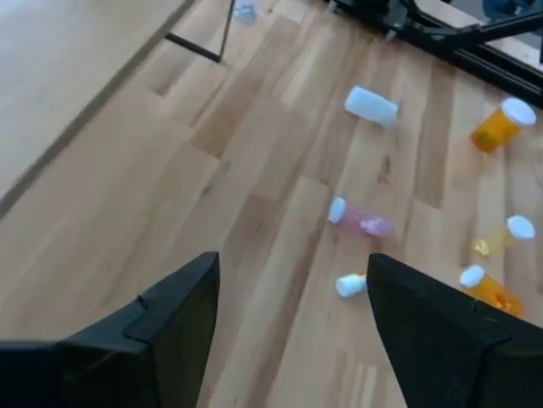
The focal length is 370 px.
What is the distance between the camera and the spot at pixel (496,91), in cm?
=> Its depth is about 61 cm.
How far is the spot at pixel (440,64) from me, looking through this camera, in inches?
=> 24 in or so.
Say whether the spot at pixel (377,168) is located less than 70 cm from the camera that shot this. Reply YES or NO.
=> YES
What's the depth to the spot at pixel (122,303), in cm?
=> Roughly 30 cm.
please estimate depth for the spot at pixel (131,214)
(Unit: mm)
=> Roughly 342 mm from the viewpoint.
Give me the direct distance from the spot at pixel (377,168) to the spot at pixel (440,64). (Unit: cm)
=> The distance is about 28 cm.
